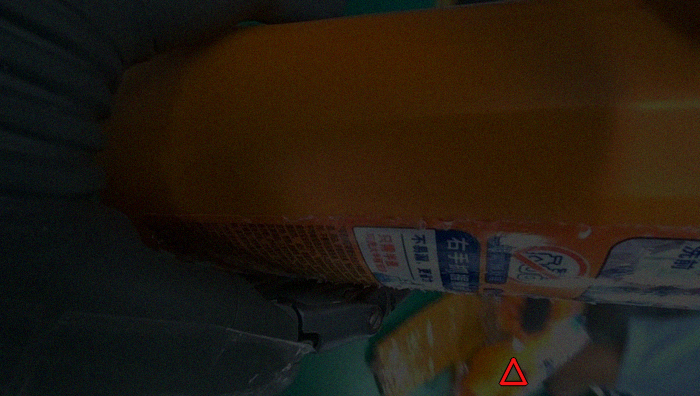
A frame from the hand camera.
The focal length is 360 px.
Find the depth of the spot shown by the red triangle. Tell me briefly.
From the lens, the spot shown by the red triangle is about 0.488 metres away.
